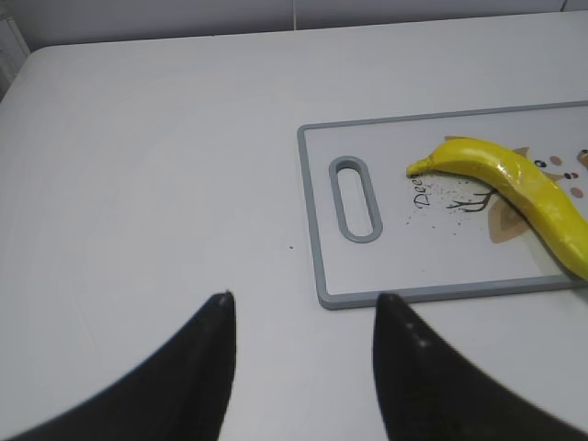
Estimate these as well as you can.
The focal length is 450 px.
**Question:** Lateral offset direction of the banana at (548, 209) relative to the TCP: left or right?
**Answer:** right

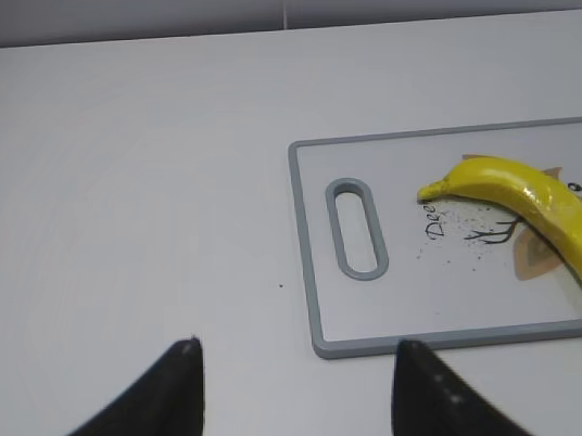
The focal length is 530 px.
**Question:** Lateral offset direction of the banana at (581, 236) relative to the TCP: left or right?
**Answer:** right

